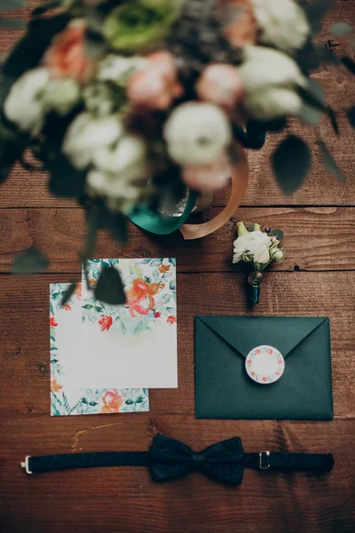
I'd like the distance from the camera to the envelope flap. I need it in centimetres.
97.3
Pick the farther one: the black bow tie or the surface at (0,66).
black bow tie
Please determine whether the dark green envelope is closer to the camera than the surface at (1,166). True or false?
false
The floral patterned card seen at (71,365) is how far from the camera (centimetres)?
97.2
Is the separation between the surface at (106,362) and the camera under 60cm? True or false?
false
Along the viewing direction, how far away is the surface at (243,434) (centimetres)?
97.4
Kindly provide the distance between the envelope flap seen at (263,330) and the dark green envelope seen at (248,394). I need it in centimetres.
7.9
